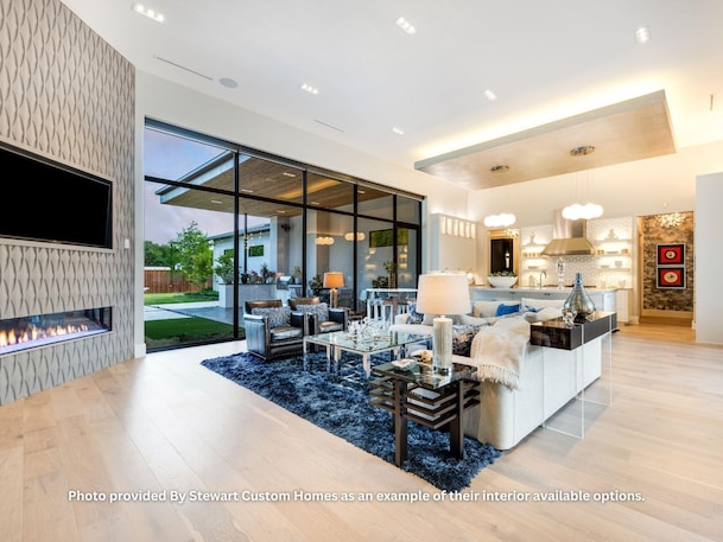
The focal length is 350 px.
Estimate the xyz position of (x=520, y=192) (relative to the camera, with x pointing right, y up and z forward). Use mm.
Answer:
(4736, 2332, 10213)

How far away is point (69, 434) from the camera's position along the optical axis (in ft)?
8.56

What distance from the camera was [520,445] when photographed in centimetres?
245

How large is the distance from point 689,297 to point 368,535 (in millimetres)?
11763

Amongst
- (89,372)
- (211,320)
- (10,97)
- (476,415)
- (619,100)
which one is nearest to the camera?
(476,415)

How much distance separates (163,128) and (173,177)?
72cm

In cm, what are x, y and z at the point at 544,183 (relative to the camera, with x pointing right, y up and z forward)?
(517, 249, 970)

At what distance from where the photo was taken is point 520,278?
10.2 m

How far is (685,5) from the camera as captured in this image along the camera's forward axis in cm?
353

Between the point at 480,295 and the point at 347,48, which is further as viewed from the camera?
the point at 480,295

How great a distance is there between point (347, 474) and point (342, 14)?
14.3 ft

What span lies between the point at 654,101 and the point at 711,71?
0.79 meters

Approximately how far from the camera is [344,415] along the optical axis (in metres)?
2.91

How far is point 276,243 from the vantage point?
22.2 ft

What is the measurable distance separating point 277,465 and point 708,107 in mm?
8361

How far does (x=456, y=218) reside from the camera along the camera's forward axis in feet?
33.9

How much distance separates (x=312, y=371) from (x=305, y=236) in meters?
3.59

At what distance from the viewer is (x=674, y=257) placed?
947 cm

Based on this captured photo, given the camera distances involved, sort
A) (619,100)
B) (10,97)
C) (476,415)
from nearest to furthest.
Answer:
(476,415), (10,97), (619,100)

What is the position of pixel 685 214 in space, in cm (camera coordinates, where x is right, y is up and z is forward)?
(862, 152, 906)

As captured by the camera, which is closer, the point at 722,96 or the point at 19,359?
the point at 19,359

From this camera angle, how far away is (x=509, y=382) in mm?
2345
